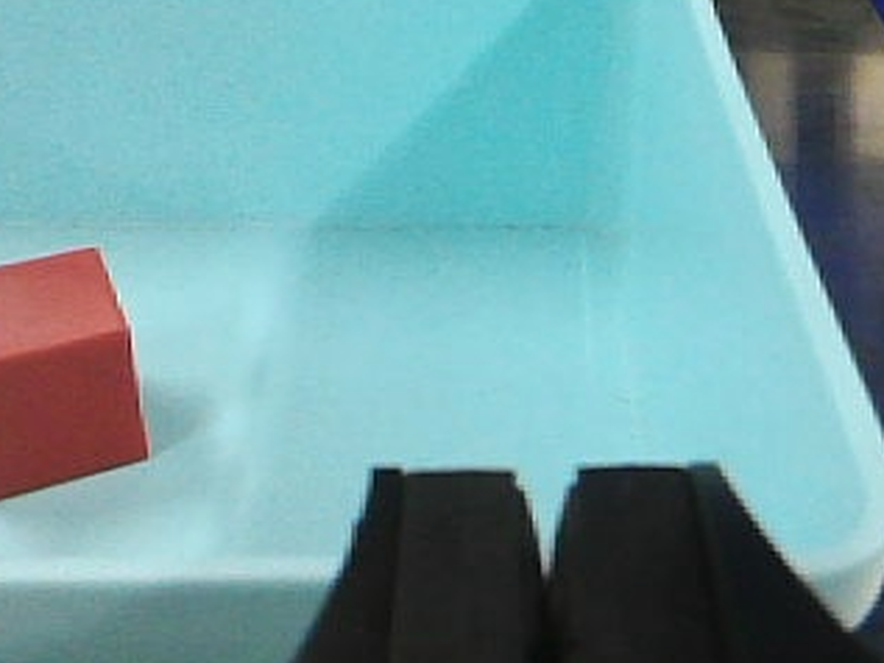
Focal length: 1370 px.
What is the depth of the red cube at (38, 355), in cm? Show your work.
Physical span ≈ 4.7 cm
Opposite edges: (16, 264), (70, 480)
Apparent span = sqrt((70 - 16)^2 + (480 - 264)^2) = 223 px
Depth = focal length * physical span / apparent span = 1370 * 4.7 / 223 = 28.9 cm
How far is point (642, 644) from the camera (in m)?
0.089
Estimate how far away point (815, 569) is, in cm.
15.3
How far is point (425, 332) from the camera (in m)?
0.339
